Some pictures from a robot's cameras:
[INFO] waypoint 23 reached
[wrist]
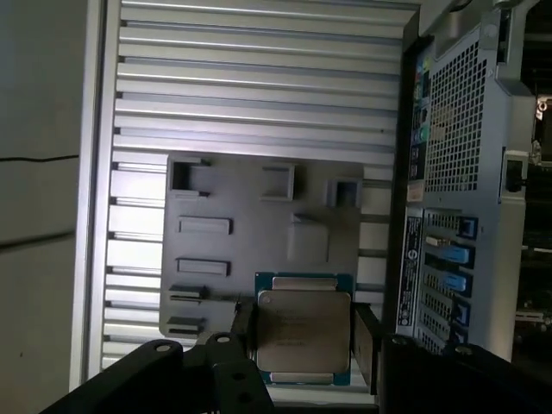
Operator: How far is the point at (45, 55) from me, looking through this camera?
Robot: Around 1197 mm.
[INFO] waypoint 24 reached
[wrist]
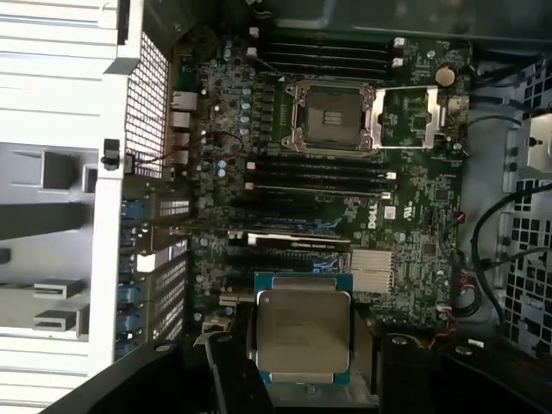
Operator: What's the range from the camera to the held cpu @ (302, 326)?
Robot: Around 156 mm.
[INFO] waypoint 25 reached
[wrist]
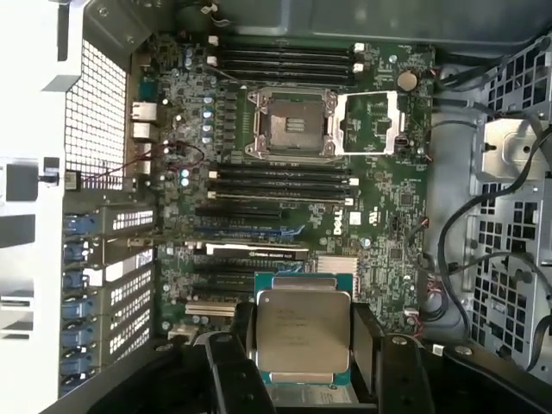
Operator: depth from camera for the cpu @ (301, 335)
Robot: Around 156 mm.
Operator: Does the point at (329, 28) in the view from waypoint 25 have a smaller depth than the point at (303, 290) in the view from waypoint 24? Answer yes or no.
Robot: No.
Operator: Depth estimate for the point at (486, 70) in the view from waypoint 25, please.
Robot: Around 368 mm.
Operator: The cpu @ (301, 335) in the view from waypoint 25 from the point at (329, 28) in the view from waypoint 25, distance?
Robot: Around 301 mm.
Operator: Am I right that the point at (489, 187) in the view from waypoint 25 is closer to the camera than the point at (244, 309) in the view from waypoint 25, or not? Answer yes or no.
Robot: No.
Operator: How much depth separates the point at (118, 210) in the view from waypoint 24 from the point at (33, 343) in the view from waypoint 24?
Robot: Around 185 mm.
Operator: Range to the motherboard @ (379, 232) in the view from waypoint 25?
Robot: Around 365 mm.
